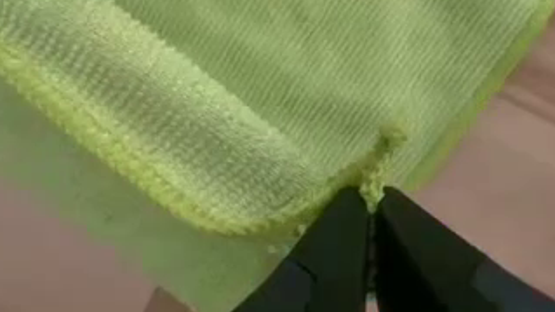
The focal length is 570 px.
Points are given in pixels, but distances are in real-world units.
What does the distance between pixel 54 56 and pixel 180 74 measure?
0.112 ft

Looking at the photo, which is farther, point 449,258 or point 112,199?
point 112,199

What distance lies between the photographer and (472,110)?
0.17 m

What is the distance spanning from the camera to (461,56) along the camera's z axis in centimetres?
17.0

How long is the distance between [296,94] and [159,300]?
90 millimetres

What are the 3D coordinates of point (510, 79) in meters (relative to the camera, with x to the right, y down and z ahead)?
(0.075, -0.024, 0.174)

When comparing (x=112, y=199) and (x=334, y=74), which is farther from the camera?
(x=112, y=199)

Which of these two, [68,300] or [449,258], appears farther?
[68,300]

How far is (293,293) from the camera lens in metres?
0.07

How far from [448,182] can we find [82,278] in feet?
0.43

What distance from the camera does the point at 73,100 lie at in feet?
0.52

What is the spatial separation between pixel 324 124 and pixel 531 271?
87 millimetres

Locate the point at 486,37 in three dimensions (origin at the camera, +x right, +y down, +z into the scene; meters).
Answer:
(0.065, -0.036, 0.168)

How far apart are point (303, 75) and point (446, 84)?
0.147 feet

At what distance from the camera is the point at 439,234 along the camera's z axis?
82 millimetres

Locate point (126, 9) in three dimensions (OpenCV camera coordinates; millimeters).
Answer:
(-48, -46, 179)

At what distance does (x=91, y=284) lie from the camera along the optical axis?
0.683 feet

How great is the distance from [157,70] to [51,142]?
58mm

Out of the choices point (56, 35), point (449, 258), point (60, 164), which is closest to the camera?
point (449, 258)

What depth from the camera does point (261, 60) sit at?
17.7 centimetres

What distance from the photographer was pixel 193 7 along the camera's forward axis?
0.18m

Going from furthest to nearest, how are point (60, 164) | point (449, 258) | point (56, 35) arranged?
point (60, 164) → point (56, 35) → point (449, 258)

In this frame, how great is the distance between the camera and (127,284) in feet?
0.68
